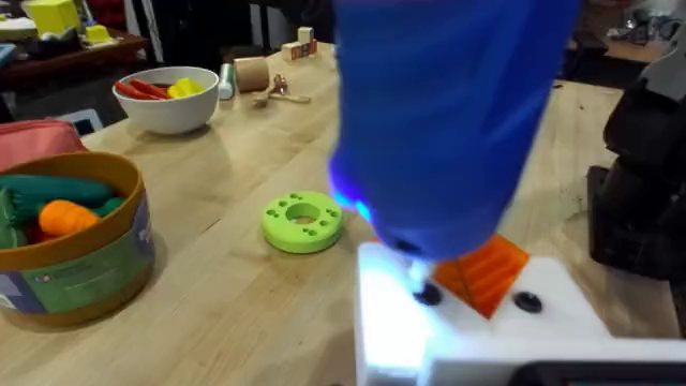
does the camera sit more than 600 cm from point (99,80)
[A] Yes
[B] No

[B]

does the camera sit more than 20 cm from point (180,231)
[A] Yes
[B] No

[A]

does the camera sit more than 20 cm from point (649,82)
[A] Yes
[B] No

[A]

